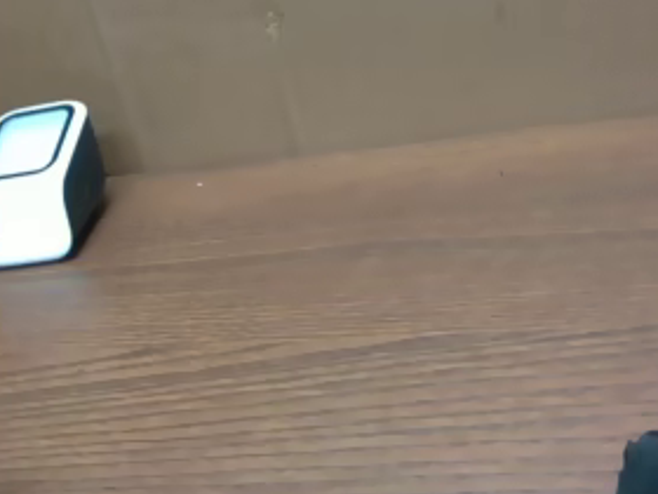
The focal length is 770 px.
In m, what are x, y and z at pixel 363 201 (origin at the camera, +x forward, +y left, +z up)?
(0.559, -0.023, 0.034)

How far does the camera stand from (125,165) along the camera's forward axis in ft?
2.290

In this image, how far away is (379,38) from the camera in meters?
0.596

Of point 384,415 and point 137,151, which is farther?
point 137,151

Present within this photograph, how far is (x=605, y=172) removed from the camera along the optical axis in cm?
53.1

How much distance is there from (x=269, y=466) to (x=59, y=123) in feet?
1.190

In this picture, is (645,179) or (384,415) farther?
(645,179)

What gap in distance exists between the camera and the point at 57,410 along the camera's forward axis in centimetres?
41.6

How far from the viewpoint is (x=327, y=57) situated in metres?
0.611

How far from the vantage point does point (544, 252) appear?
462 mm

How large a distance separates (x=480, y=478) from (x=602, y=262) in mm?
170

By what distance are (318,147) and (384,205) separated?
0.128 meters

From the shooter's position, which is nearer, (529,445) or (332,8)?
(529,445)

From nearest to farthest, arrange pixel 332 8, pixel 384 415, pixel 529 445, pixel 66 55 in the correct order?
1. pixel 529 445
2. pixel 384 415
3. pixel 332 8
4. pixel 66 55

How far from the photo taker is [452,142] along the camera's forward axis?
62.0cm

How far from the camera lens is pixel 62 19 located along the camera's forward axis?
0.630 meters

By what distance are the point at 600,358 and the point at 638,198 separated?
0.157 meters

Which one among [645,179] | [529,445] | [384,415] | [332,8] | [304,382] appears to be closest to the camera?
[529,445]

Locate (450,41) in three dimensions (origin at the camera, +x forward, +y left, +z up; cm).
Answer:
(58.9, -9.2, 15.9)

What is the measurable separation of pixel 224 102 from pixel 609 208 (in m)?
0.322

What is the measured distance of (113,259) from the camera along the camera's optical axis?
0.554 metres

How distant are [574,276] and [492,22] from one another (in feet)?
0.761

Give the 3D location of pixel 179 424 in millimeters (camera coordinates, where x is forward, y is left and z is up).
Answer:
(390, 77, -90)
